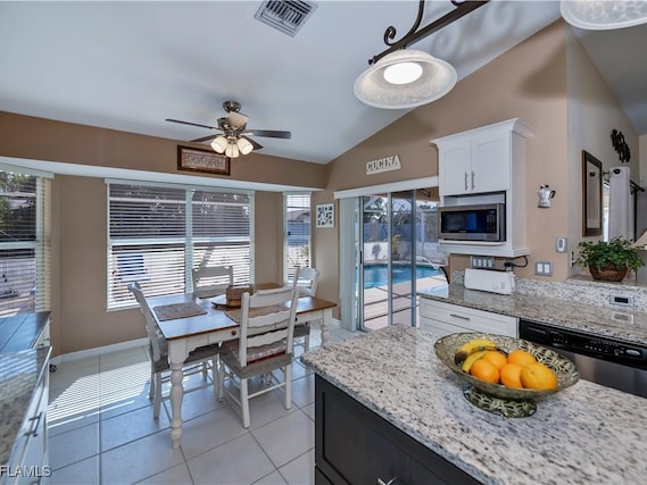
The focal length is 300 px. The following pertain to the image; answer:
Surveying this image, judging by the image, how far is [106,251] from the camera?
3.73 metres

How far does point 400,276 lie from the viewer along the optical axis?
384cm

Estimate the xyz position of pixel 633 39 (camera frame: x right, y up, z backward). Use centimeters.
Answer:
(259, 170, -238)

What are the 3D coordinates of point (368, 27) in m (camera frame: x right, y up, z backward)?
(0.34, 1.57, -2.18)

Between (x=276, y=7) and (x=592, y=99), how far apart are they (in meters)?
2.89

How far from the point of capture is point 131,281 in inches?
153

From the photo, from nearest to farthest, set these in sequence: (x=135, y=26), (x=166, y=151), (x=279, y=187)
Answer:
1. (x=135, y=26)
2. (x=166, y=151)
3. (x=279, y=187)

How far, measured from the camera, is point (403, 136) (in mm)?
3491

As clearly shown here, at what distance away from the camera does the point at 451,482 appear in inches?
28.0

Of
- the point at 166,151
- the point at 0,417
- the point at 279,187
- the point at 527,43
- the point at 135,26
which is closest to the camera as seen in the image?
the point at 0,417

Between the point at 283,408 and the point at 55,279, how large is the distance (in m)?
2.93

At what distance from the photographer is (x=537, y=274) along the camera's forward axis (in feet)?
7.89

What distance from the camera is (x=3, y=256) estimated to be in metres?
3.05

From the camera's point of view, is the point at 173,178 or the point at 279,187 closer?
the point at 173,178

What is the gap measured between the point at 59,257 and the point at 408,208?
13.3ft

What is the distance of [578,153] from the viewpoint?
2384 mm

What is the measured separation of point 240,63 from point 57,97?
1538 millimetres

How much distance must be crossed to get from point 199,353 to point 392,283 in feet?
7.91

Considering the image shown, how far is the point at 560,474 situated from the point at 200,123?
3.55 metres

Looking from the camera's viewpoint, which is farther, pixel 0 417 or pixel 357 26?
pixel 357 26

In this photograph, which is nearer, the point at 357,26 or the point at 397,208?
the point at 357,26

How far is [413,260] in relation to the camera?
146 inches

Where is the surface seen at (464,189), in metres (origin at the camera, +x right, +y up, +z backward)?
(1.26, 0.47, -2.60)
